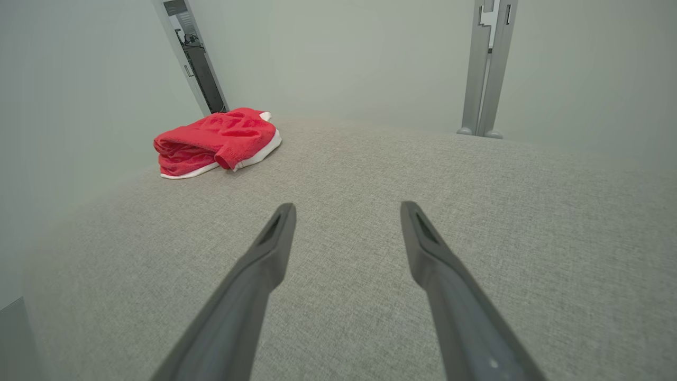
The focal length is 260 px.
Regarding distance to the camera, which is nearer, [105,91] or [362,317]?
[362,317]

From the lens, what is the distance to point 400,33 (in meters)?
0.63

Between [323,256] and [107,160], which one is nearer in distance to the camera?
[323,256]

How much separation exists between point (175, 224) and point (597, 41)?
736 millimetres

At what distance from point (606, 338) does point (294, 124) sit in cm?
49.2

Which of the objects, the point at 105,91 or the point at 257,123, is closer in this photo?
the point at 257,123

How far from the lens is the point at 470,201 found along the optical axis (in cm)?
24.2

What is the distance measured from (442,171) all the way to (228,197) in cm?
25.2

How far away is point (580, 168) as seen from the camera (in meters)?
0.27

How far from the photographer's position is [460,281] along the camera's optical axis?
0.235 ft

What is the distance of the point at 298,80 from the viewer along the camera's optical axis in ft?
2.87

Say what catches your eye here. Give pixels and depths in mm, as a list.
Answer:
- garment (216,140): 367 mm
- cushion (371,174): 304 mm

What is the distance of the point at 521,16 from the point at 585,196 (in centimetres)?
44.9

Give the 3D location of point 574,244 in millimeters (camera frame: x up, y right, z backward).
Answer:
(-40, 174, -188)

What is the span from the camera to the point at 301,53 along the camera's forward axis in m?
0.81

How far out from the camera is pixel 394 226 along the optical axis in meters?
0.23

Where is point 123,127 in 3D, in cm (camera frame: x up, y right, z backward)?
(18.0, -62.0, -73.6)

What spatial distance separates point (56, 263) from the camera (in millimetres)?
301
